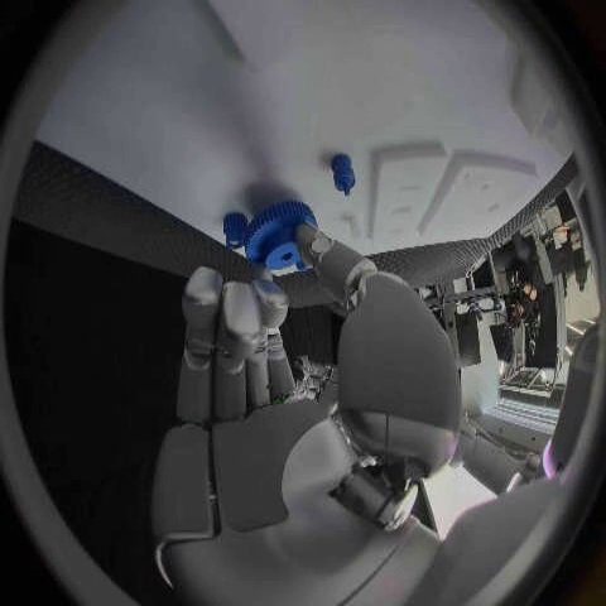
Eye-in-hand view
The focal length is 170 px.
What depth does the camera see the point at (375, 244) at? Close to 8.3in.
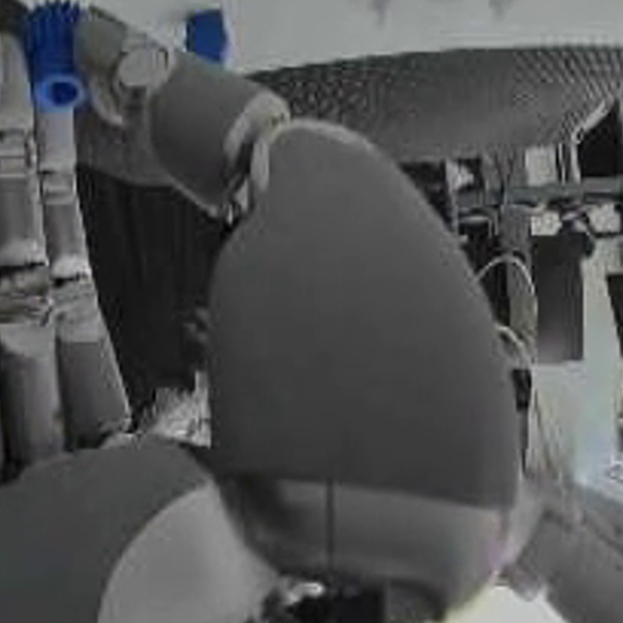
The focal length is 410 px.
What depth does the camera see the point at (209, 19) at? Close to 6.4in.
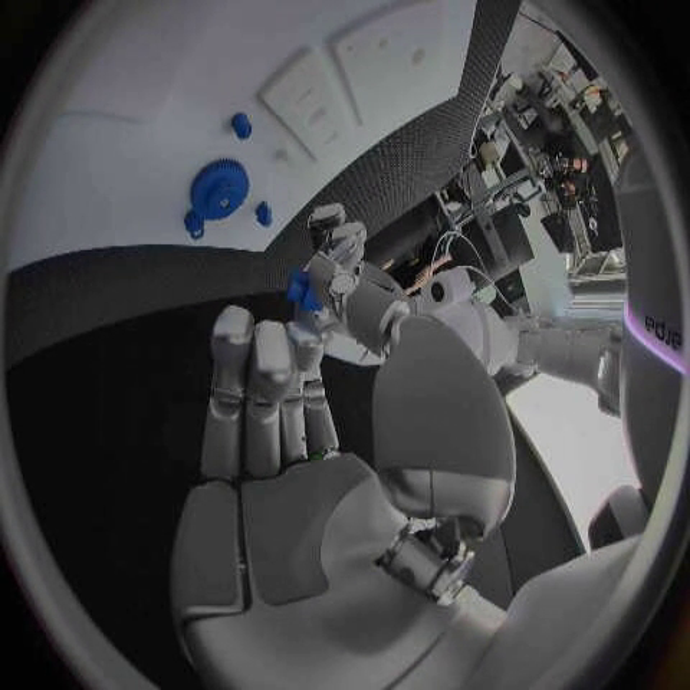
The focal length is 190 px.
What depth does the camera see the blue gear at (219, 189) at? Close to 5.2in.
